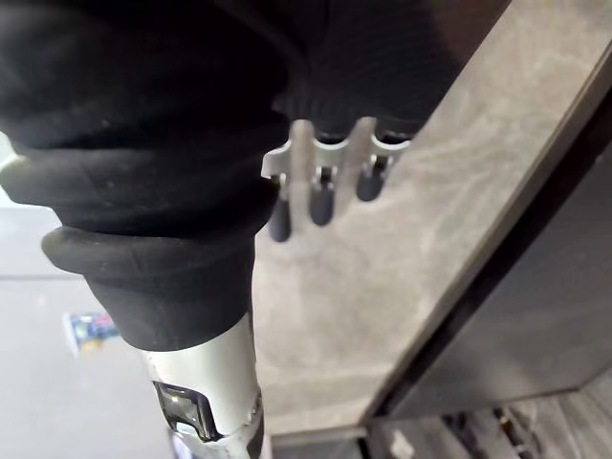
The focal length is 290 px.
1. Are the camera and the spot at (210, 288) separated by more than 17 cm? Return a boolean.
false
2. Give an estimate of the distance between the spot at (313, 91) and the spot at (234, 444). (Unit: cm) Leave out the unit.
11.5
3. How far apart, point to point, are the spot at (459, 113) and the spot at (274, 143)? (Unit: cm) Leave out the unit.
11.5
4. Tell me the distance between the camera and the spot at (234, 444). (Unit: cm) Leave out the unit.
10.0
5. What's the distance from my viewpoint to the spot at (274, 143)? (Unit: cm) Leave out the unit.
6.3
